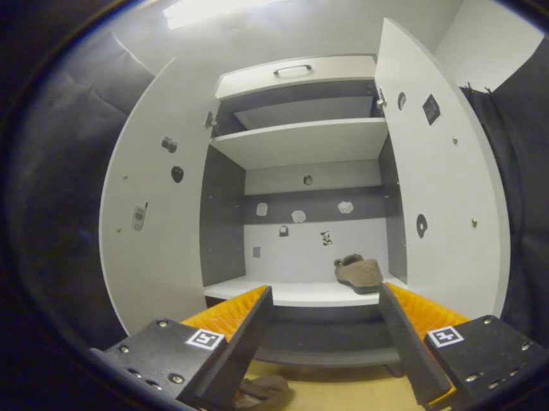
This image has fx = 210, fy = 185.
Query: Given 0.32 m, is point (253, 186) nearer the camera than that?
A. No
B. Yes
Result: A. No
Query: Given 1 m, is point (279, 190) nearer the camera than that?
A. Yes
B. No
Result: A. Yes
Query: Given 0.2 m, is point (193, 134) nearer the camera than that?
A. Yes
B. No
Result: B. No
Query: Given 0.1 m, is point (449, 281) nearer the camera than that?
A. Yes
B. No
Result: B. No
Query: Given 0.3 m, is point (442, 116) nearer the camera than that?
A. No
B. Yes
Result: B. Yes
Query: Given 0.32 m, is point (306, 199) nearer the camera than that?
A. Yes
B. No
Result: B. No
